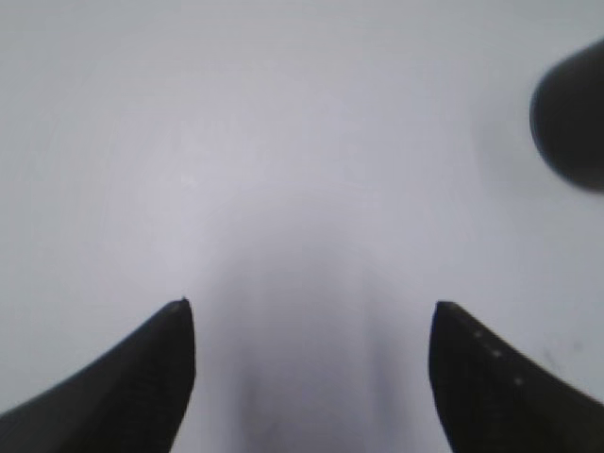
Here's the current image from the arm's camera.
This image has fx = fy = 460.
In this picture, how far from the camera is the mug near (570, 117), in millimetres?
roughly 253 mm
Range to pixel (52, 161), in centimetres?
roughly 26.0 cm
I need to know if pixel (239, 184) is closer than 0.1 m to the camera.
no
